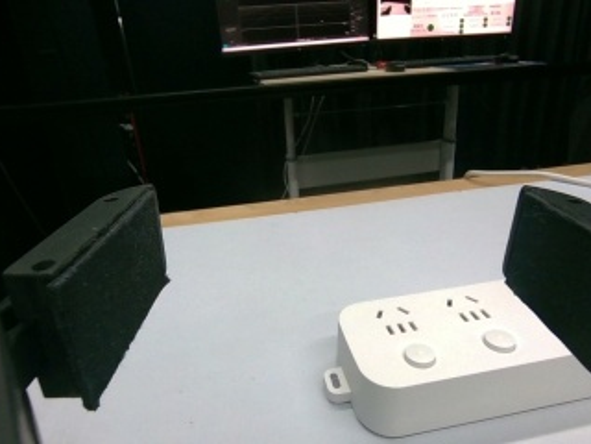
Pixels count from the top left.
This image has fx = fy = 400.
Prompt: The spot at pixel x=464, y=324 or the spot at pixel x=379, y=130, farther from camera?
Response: The spot at pixel x=379, y=130.

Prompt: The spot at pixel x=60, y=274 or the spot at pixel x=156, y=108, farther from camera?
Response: The spot at pixel x=156, y=108.

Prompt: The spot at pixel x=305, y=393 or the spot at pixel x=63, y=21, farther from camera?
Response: The spot at pixel x=63, y=21.

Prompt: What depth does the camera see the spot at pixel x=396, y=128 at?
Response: 223.2 cm.

